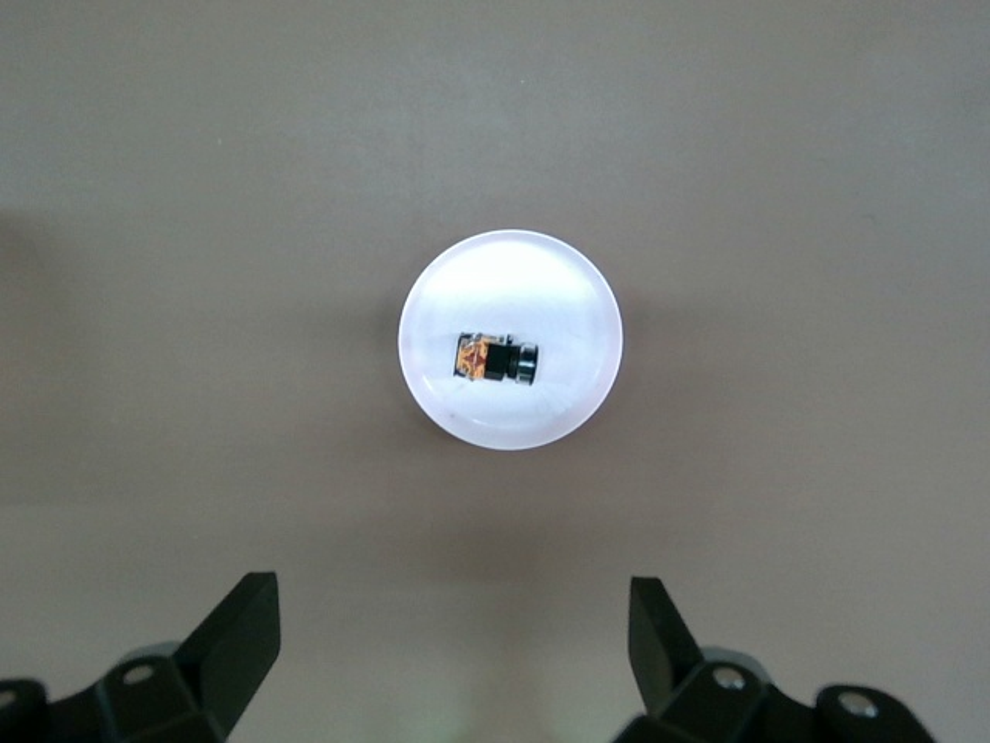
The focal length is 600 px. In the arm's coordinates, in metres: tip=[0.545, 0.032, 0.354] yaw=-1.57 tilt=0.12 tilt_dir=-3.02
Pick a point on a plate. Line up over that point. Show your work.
Plate: pixel (520, 287)
Going straight down, the gripper lands at: (475, 354)
Gap right in the image ~ 0.038 m
Gap up in the image ~ 0.052 m
Image right, in the arm's axes = (cos(yaw), sin(yaw)) = (cos(-1.57), sin(-1.57)) = (0.001, -1.000)
Image up, in the arm's axes = (-sin(yaw), cos(yaw)) = (1.000, 0.001)
Move = gap right * image right + gap up * image up = 0.038 * (0.001, -1.000) + 0.052 * (1.000, 0.001) = (0.052, -0.038) m
Target = tip + move = (0.545, 0.032) + (0.052, -0.038) = (0.597, -0.006) m
Distance to move = sqrt(0.052**2 + (-0.038)**2) = 0.064 m
Lined up before the move (within 0.02 m)? 0.064 >= 0.02, so no
